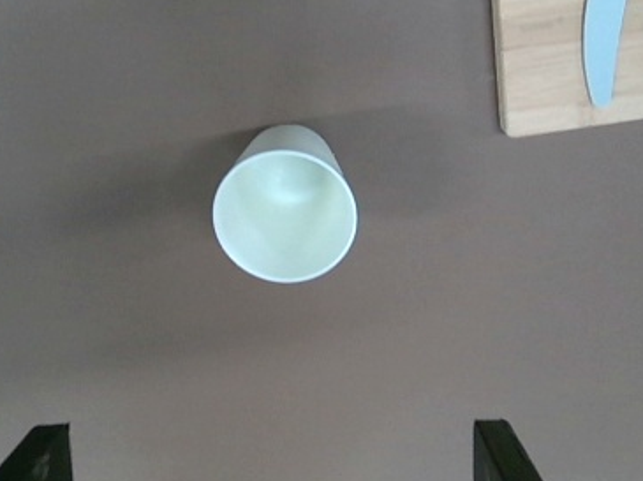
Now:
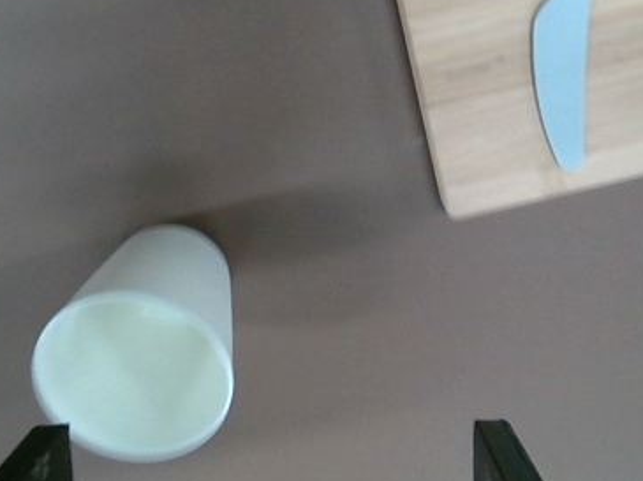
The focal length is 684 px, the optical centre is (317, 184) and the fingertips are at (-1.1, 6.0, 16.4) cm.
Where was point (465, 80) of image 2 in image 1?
[533, 32]
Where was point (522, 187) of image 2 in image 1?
[563, 118]
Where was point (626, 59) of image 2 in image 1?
out of view
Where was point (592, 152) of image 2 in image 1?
[617, 96]
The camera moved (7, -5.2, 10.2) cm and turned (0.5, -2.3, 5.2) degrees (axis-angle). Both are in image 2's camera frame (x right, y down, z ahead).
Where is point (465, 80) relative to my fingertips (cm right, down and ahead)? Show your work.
Match in image 1: (533, 32)
Lens distortion: small
Corrected for the turn = (533, 32) rotated by (-0.5, 2.3, -5.2) degrees = (548, 16)
Parallax in x = 548 - 465 = 83 px
Pixels from centre = 548 - 317 = 231 px
Depth = (focal length * move right - pixels from centre * move ahead) / parallax = (684 * 7 - 231 * 10.2) / 83 = (4788 - 2356.2) / 83 = 2431.8 / 83 = 29.3 cm
Right of the camera = (x - centre x) * depth / focal length = (465 - 317) * 29.3 / 684 = 6.3 cm
Down from the camera = (y - centre y) * depth / focal length = (80 - 184) * 29.3 / 684 = -4.5 cm
From the fingertips = (right, down, depth) - fingertips = (6.3, -4.5, 29.3) - (-1.1, 6.0, 16.4) = (7.4, -10.5, 12.9) cm
Between the fingers? no
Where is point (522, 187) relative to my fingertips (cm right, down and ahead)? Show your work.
Match in image 1: (563, 118)
Lens distortion: small
Corrected for the turn = (563, 118) rotated by (-0.5, 2.3, -5.2) degrees = (587, 99)
Parallax in y = 99 - 187 = -88 px
Pixels from centre = 99 - 184 = -85 px
Depth = (focal length * move down - pixels from centre * move ahead) / parallax = (684 * (-5.2) - (-85) * 10.2) / (-88) = (-3556.8 - (-867)) / (-88) = -2689.8 / (-88) = 30.6 cm
Right of the camera = (x - centre x) * depth / focal length = (522 - 317) * 30.6 / 684 = 9.2 cm
Down from the camera = (y - centre y) * depth / focal length = (187 - 184) * 30.6 / 684 = 0.1 cm
From the fingertips = (right, down, depth) - fingertips = (9.2, 0.1, 30.6) - (-1.1, 6.0, 16.4) = (10.3, -5.9, 14.2) cm
Between the fingers? no
